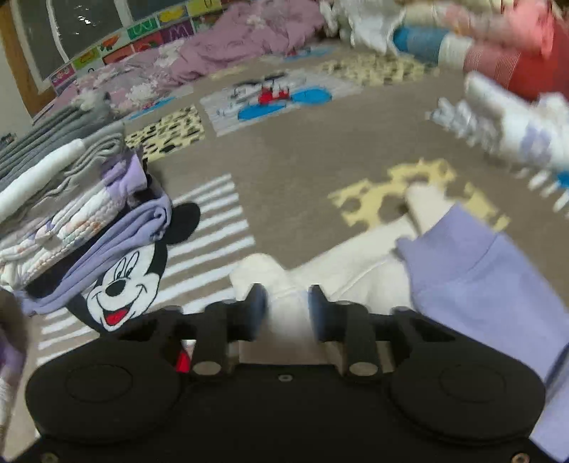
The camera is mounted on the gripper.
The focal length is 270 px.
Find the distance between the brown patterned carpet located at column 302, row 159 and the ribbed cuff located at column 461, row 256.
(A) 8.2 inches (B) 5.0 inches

(A) 8.2 inches

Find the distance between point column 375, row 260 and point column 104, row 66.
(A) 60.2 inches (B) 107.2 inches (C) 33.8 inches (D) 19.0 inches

(A) 60.2 inches

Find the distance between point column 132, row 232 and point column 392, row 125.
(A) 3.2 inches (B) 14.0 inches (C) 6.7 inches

(B) 14.0 inches

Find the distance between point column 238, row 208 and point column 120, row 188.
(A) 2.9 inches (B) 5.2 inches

(B) 5.2 inches

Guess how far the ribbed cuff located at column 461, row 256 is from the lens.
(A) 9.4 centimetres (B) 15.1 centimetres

(B) 15.1 centimetres

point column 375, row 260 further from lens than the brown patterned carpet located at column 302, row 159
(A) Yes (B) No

(B) No

